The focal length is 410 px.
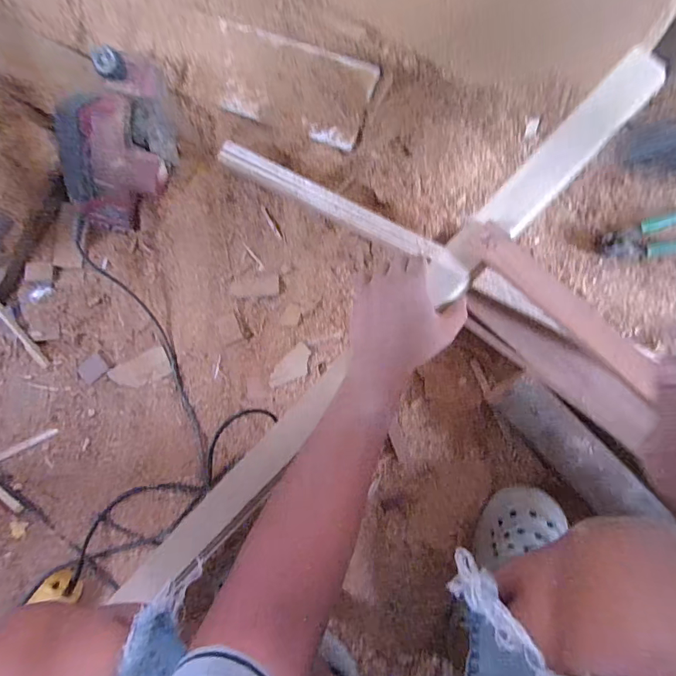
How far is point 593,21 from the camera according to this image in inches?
21.40

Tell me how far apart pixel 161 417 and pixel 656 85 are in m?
0.813

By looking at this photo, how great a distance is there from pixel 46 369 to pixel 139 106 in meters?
0.472

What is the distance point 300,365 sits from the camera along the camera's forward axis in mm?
634

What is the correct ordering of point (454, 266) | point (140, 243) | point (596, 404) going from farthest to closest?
point (140, 243)
point (596, 404)
point (454, 266)

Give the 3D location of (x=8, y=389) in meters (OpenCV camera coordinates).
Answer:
(-0.587, 0.091, 0.725)

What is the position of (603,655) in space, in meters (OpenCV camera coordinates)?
(0.134, 0.160, 0.205)

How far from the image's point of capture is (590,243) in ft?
1.963

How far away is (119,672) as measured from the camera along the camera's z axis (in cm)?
28.7

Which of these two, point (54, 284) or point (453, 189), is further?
point (54, 284)

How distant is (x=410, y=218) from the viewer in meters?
0.611

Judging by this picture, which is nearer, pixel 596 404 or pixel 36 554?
pixel 596 404

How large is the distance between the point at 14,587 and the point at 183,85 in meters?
0.903

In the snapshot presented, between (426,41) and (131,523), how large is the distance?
2.974ft

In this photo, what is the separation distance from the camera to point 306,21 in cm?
64.2

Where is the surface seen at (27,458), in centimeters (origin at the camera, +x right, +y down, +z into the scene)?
(-55.3, 21.5, 72.6)

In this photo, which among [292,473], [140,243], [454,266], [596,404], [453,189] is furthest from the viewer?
[140,243]

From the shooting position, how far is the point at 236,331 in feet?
2.132

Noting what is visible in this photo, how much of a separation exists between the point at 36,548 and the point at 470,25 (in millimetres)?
1107

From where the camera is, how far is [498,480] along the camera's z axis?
0.604m

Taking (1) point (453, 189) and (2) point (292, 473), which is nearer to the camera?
(2) point (292, 473)

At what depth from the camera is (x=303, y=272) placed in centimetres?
64.8

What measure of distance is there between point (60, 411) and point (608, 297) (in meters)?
0.913
